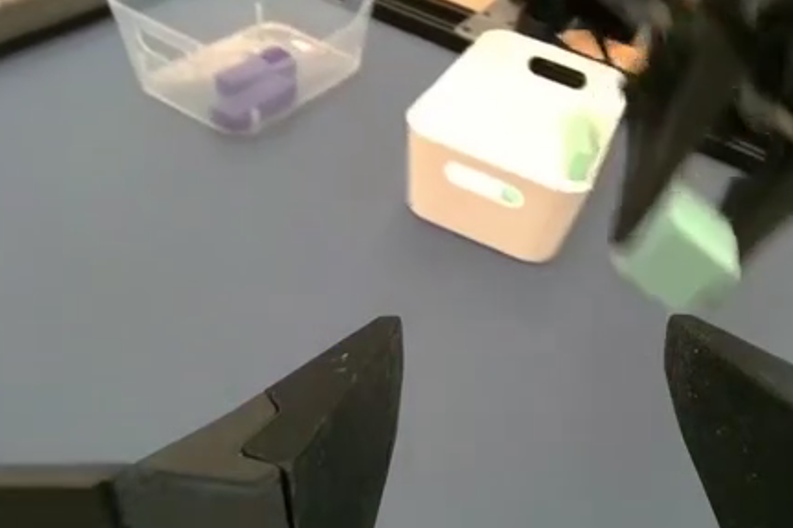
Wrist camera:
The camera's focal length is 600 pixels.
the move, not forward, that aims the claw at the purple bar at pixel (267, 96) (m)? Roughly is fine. Left: 0.18 metres, up: 0.01 metres.
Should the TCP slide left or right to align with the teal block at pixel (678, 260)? Right.
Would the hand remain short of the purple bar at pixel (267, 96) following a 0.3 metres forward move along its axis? Yes.
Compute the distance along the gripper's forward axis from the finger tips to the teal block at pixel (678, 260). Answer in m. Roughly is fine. 0.04 metres.
